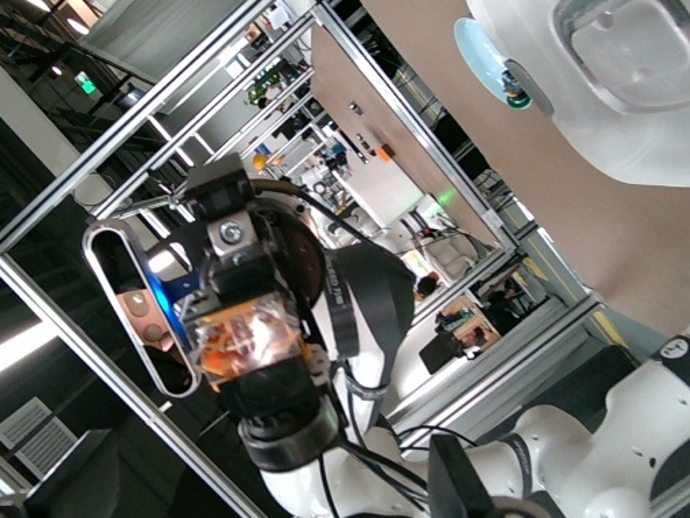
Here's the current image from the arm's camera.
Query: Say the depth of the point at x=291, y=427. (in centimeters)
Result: 18.4
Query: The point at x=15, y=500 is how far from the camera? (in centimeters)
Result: 11.0
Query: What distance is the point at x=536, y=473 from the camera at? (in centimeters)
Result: 81.7
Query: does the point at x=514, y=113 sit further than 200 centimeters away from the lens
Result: no
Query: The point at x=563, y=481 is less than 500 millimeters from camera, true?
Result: no
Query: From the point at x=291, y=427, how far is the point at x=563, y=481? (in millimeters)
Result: 721
